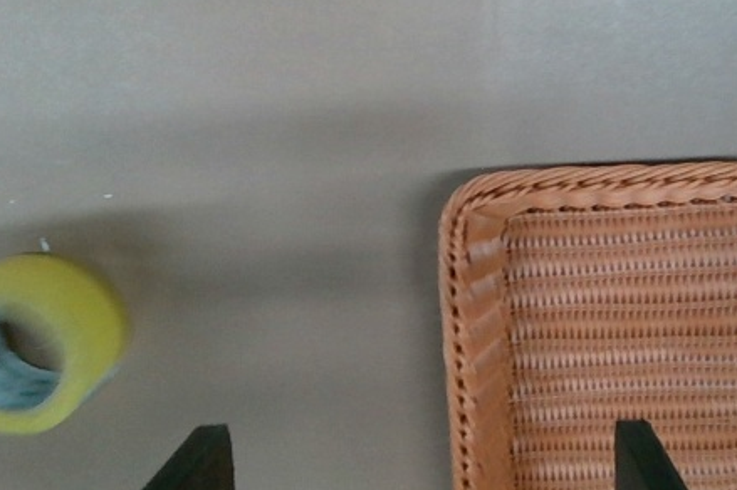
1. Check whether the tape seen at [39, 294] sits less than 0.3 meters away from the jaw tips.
No.
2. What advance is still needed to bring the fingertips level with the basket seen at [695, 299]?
About 0.26 meters.
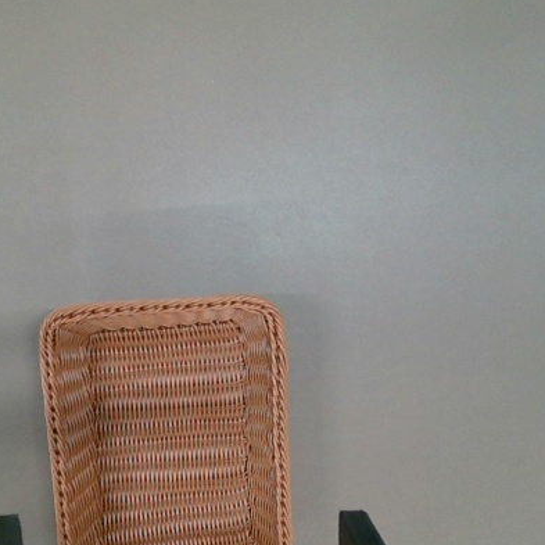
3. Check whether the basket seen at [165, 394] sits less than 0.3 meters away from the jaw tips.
No.
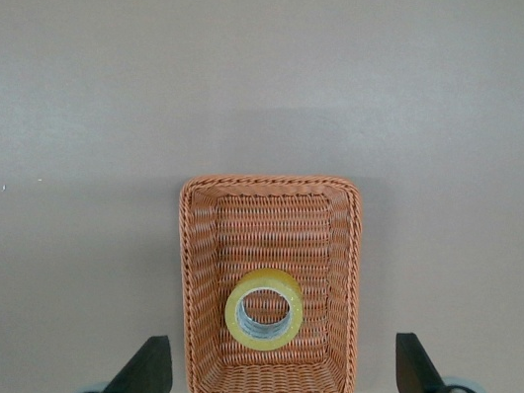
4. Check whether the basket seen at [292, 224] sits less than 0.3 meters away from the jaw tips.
No.
